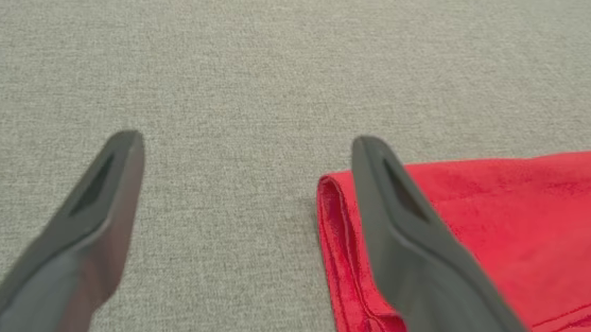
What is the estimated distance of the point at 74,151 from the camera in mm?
237

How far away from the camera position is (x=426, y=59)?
34.6 cm

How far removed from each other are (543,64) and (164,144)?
0.269 m

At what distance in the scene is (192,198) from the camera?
23.5 cm

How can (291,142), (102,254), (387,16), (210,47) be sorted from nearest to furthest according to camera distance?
1. (102,254)
2. (291,142)
3. (210,47)
4. (387,16)

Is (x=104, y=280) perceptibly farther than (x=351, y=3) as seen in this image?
No

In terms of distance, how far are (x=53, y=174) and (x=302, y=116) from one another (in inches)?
5.21

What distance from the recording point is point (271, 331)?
8.15 inches

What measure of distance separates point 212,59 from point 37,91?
10.1 centimetres

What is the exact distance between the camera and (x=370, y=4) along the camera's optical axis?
388 millimetres

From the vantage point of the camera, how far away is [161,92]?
0.274 meters

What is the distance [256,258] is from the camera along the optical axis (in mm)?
224

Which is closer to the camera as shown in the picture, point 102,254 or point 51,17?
point 102,254

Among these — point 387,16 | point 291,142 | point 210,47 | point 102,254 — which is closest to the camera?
point 102,254

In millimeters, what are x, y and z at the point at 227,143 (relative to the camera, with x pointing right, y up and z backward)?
(-35, 11, -261)

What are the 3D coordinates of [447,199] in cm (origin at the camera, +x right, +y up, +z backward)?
(6.9, -1.5, -25.4)

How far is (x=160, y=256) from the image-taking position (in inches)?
8.43

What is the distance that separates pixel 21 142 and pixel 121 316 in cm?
10.2

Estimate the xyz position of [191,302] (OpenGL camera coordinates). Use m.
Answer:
(-0.042, -0.054, -0.206)

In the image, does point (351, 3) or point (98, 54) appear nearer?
point (98, 54)

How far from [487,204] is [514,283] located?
40 mm

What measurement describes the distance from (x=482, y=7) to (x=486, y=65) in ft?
0.291

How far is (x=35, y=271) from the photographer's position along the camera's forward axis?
0.069 m
